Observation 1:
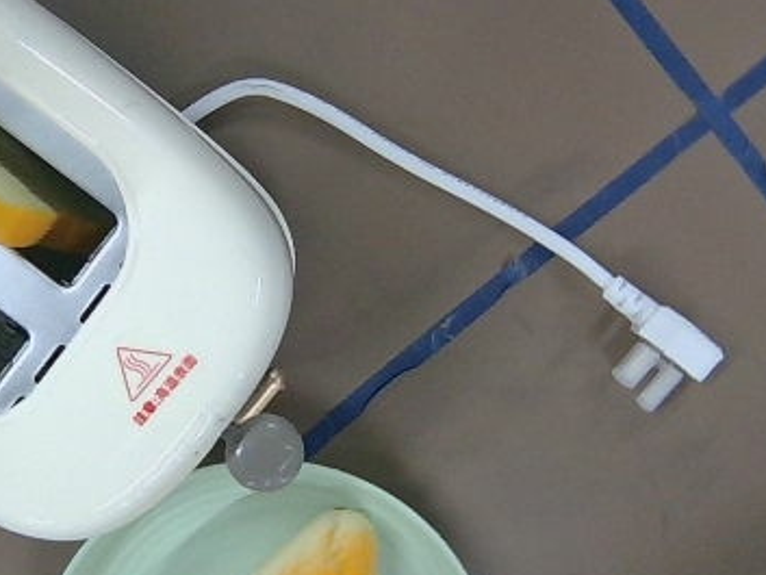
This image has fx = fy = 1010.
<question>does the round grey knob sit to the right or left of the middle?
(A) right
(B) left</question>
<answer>(B)</answer>
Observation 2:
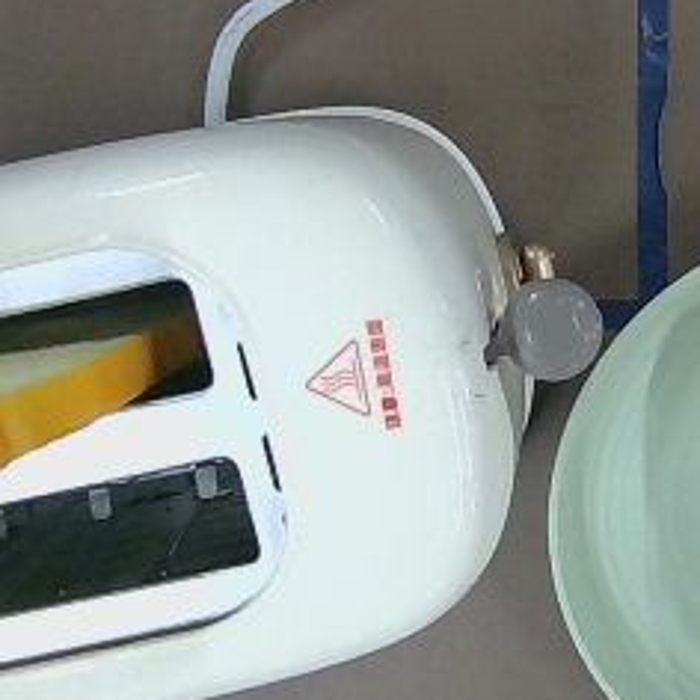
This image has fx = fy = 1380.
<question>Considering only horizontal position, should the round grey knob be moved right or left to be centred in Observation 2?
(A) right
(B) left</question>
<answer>(B)</answer>
